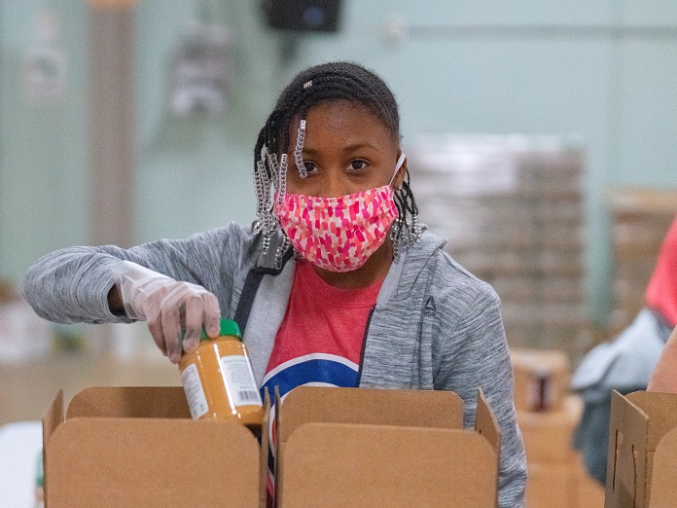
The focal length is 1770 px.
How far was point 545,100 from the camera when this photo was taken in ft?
36.7

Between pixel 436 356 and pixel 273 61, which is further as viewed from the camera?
pixel 273 61

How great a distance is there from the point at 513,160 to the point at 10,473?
23.4ft

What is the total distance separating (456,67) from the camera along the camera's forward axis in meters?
11.3

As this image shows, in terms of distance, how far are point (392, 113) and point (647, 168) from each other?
8.27 meters

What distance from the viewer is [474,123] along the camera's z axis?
1133 centimetres

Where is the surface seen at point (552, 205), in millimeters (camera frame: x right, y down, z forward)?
(1251, -282, 10361)

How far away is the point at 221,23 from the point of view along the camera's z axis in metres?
11.6

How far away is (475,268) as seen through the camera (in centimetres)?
1026

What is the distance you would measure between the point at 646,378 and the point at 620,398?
3310 mm

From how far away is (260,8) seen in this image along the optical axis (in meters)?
11.5

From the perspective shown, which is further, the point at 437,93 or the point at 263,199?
the point at 437,93

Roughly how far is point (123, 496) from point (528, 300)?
850 cm

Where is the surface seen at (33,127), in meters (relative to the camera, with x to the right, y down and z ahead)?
(-2.05, -0.85, 11.90)

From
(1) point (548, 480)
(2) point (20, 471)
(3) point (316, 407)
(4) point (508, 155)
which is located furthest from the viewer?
(4) point (508, 155)

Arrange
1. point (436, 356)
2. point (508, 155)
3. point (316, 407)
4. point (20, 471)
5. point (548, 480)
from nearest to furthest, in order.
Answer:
1. point (316, 407)
2. point (436, 356)
3. point (20, 471)
4. point (548, 480)
5. point (508, 155)

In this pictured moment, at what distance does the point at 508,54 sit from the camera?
11.2m

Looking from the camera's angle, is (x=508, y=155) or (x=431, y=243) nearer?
(x=431, y=243)

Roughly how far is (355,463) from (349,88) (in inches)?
44.3

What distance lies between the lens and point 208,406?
213cm

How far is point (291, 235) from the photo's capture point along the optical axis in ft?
9.71

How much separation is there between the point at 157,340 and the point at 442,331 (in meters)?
0.58

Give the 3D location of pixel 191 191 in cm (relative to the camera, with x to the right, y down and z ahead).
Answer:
(-98, -42, 1181)
